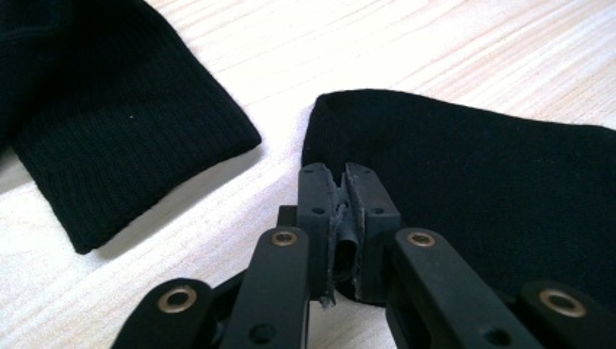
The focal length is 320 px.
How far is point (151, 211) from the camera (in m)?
0.11
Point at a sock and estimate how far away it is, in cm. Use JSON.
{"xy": [135, 121], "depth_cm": 10.8}
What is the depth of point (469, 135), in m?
0.13
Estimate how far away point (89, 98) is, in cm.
11.4
